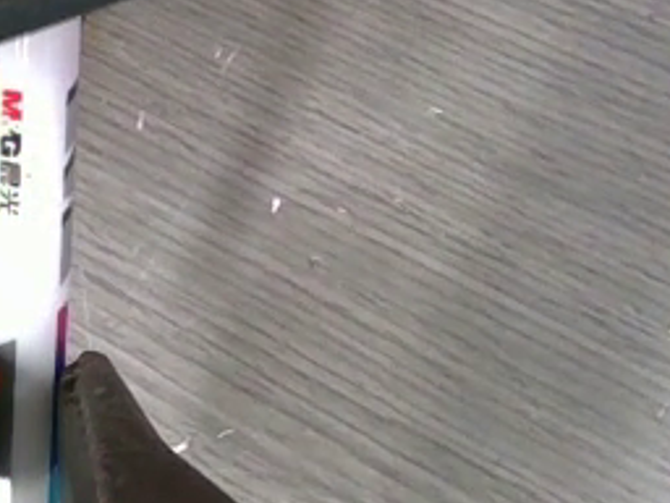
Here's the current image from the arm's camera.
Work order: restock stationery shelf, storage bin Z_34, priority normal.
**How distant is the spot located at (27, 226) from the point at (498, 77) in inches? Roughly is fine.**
approx. 5 inches

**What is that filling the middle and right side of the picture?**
A grey wood-grain surface

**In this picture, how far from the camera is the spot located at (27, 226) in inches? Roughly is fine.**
approx. 5 inches

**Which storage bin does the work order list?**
Bin Z_34

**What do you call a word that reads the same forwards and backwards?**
A palindrome

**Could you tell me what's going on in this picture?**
A dark gripper is at a white package with red and black lettering, at the left edge of a grey wood-grain surface scattered with a few tiny pale scraps.

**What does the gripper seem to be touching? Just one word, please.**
Package

